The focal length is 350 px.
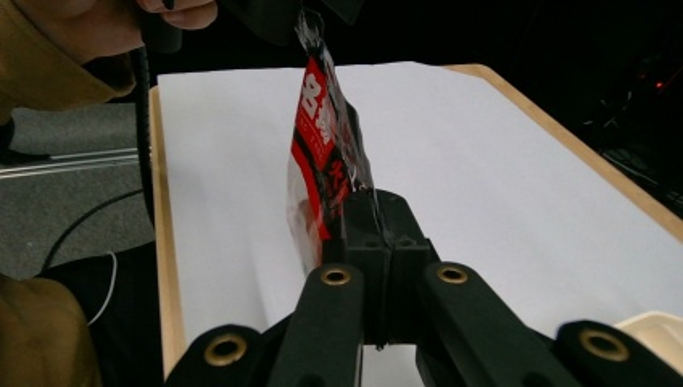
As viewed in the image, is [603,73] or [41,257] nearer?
[41,257]

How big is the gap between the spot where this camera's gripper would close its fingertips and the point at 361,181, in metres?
0.011

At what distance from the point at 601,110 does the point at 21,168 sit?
7.215 feet

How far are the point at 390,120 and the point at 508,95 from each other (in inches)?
10.12

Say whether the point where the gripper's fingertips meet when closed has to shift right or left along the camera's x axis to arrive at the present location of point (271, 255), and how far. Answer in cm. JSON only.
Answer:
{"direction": "left", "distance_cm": 6.8}

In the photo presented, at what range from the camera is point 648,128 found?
1.676 m

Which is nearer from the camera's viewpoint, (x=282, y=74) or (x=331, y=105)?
(x=331, y=105)

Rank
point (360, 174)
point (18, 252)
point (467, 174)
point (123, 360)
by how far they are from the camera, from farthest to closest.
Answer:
point (18, 252) → point (467, 174) → point (123, 360) → point (360, 174)

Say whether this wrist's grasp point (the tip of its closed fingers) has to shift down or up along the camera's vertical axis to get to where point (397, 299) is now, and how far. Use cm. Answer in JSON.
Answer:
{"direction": "down", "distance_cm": 1.8}

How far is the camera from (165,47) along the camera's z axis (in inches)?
9.43

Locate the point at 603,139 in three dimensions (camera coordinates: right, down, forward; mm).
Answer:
(1255, -257, 1662)

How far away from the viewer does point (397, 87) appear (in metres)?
0.525

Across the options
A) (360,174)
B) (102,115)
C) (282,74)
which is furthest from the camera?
(102,115)

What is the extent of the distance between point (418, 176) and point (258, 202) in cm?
17.9

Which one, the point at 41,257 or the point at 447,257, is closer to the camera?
the point at 447,257

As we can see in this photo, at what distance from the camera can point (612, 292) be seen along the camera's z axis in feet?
1.072

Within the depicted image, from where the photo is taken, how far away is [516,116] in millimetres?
521

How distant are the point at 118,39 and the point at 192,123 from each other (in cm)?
17.0

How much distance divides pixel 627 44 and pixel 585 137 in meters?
0.425

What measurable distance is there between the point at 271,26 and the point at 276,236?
0.205 m

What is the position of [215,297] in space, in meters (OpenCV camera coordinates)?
(-0.096, 0.080, 0.267)

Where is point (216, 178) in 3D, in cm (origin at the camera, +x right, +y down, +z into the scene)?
(-12.4, -1.5, 35.0)

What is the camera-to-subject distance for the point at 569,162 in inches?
18.18

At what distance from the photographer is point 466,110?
0.512 meters

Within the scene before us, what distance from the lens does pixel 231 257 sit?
0.292 metres

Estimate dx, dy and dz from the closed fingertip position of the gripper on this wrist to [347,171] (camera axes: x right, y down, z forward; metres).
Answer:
(-0.007, -0.014, 0.003)

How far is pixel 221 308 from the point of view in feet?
0.860
